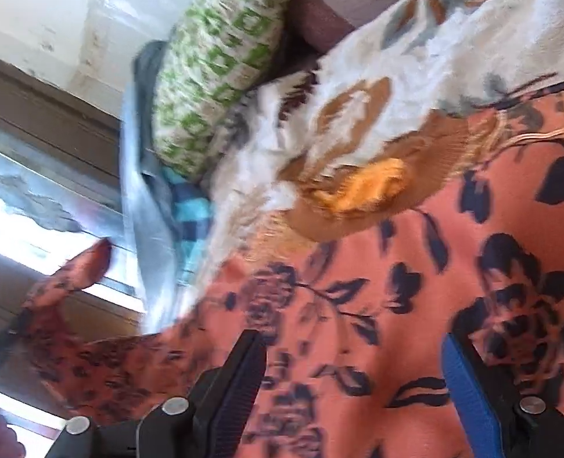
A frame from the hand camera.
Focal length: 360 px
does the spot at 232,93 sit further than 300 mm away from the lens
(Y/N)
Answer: Y
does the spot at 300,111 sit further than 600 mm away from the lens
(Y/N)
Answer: N
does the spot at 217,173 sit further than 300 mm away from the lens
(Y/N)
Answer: Y
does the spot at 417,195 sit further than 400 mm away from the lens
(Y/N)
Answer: N
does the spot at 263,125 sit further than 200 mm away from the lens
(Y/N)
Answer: Y
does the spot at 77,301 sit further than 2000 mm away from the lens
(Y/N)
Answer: N
